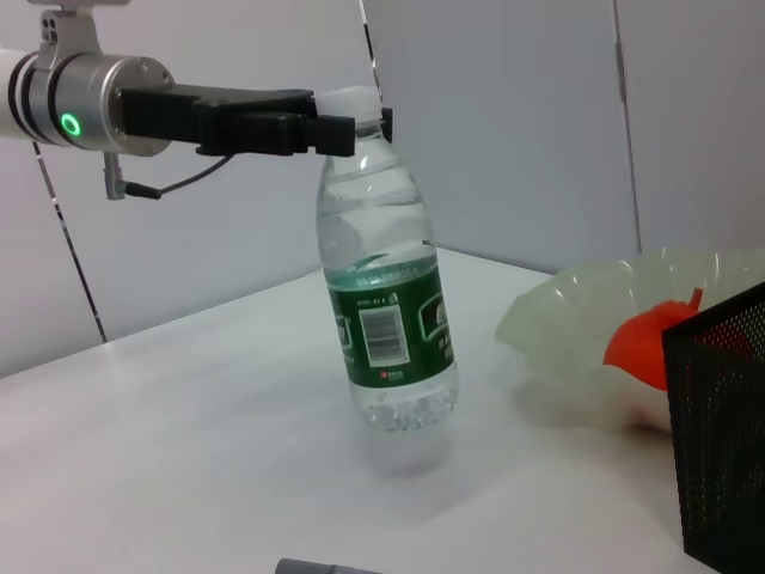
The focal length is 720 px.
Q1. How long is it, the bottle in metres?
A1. 0.189 meters.

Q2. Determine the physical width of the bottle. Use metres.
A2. 0.061 meters.

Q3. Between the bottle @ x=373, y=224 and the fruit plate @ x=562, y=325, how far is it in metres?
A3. 0.206 meters.

